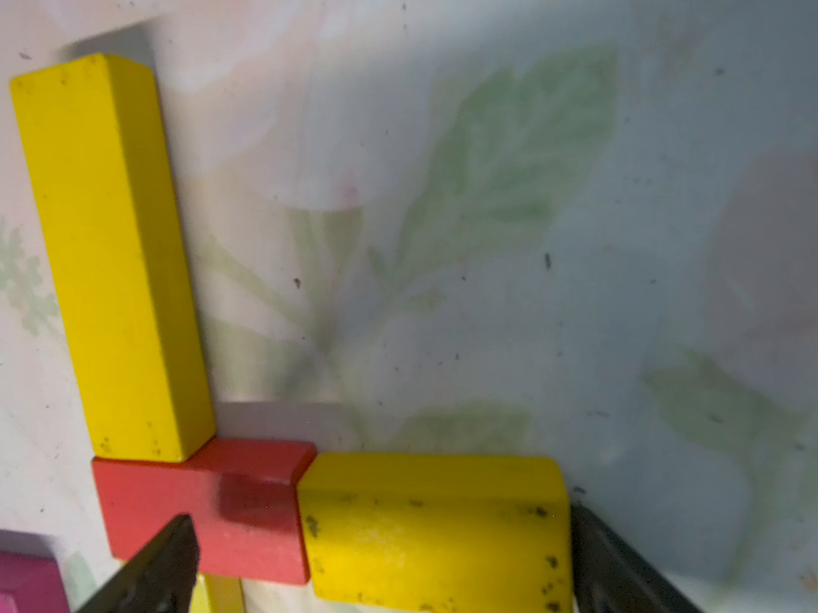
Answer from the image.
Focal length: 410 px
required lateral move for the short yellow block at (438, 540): right
